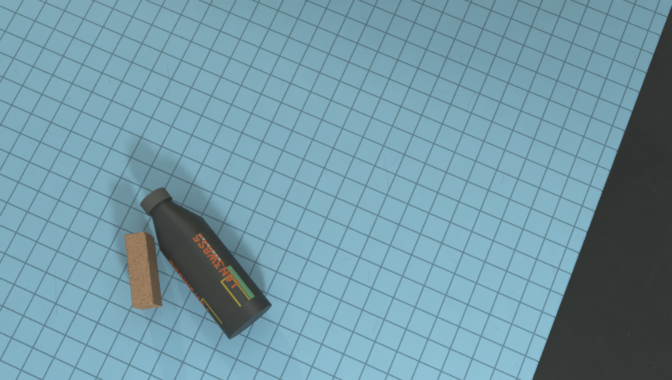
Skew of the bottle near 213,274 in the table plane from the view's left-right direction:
51°
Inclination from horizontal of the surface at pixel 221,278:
12°
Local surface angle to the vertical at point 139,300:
90°
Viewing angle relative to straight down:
12°
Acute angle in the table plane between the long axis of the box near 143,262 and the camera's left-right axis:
80°
